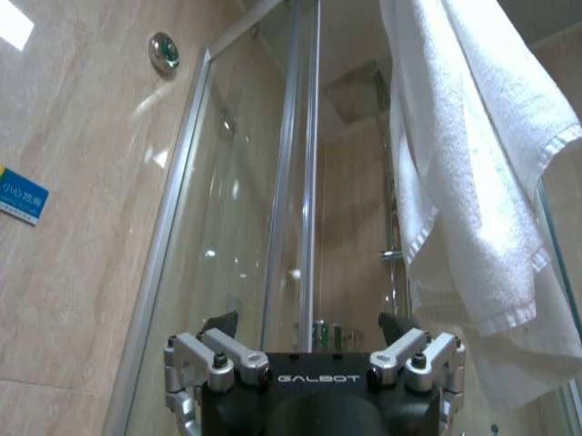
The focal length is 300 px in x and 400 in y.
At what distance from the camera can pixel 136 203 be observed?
0.758m

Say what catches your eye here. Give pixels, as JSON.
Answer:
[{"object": "shower glass", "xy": [255, 227]}]

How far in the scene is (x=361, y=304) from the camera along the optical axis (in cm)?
129.5

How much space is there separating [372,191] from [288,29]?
2.716 ft

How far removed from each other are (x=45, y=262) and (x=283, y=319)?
1.582 ft

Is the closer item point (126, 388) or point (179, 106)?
point (126, 388)

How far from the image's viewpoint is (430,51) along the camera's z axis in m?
0.460

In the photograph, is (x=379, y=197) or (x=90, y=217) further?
(x=379, y=197)

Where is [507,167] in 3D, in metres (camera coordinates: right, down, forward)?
(0.307, -0.058, 0.425)

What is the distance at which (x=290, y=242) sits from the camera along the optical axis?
55.5 cm

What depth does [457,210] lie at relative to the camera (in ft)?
1.279

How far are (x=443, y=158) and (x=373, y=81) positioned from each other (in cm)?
90.2

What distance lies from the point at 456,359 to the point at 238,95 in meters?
0.979

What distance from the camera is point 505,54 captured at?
460mm

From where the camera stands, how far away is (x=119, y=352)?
0.668m

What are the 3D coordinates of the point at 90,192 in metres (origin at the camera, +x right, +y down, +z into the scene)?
(-0.461, -0.051, 0.672)

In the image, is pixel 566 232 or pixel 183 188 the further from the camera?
pixel 566 232

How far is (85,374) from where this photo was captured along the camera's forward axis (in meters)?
0.608
